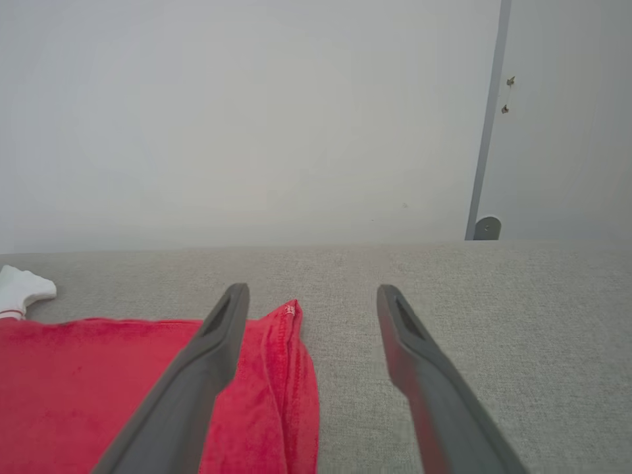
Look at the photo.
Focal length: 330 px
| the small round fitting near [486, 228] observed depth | 57.8cm |
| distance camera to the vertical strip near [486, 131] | 49.9cm |
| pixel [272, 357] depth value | 21.1cm |
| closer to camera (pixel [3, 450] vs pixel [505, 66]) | pixel [3, 450] |
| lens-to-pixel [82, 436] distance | 18.3cm |
